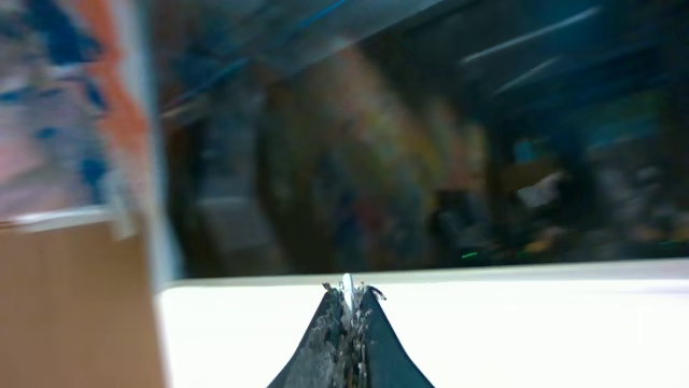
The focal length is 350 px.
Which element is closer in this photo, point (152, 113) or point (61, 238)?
point (61, 238)

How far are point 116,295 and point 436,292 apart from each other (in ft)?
2.877

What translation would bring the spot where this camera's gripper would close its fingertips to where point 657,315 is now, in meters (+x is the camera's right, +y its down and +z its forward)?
(0.361, 0.105, 0.300)

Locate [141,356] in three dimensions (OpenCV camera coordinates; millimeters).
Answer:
(-560, 459, 970)

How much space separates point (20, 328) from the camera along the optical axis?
78.8 cm

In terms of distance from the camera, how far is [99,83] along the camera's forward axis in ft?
3.320

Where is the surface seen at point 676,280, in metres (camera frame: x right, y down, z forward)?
(0.374, 0.099, 0.387)

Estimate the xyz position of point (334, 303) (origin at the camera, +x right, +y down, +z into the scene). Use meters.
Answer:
(-0.002, 0.028, 0.089)

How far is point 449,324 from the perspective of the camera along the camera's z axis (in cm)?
53.4

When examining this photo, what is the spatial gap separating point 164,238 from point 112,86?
483mm

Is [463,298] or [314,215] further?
[314,215]

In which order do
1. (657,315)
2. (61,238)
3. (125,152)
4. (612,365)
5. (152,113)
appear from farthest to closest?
1. (152,113)
2. (125,152)
3. (61,238)
4. (612,365)
5. (657,315)

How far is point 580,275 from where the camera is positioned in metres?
0.451

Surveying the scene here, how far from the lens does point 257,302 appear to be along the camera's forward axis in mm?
785

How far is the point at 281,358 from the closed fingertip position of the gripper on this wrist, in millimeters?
736

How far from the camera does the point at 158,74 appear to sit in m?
1.148

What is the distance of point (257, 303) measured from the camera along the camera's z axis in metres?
0.786

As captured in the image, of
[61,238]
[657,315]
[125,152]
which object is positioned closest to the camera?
[657,315]

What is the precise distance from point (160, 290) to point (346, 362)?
1.153 metres

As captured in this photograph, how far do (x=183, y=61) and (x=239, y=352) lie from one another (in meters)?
0.884

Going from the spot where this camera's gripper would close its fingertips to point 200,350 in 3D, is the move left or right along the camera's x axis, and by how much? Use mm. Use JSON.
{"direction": "left", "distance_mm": 373}

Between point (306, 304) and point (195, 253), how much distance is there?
0.561 metres

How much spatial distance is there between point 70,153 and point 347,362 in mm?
1139

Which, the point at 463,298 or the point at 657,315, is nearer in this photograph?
the point at 657,315

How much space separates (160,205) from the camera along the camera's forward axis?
1.105 m

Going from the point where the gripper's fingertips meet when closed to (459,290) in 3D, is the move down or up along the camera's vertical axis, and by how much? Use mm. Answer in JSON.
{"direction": "down", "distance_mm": 113}

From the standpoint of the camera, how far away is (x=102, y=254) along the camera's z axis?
3.099 ft
